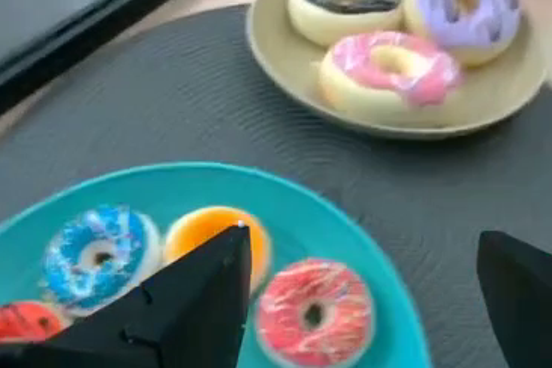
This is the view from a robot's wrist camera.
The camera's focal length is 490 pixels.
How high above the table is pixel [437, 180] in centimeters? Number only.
0.0
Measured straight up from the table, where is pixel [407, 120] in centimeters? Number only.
3.0
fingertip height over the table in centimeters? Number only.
11.7
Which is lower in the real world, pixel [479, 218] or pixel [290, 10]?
pixel [479, 218]
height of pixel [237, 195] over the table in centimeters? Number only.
1.8
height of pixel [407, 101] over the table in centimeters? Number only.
3.9
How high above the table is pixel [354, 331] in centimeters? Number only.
2.4
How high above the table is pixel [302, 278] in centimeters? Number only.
2.5
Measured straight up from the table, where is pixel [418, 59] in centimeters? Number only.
3.6
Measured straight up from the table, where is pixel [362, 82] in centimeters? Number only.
4.0
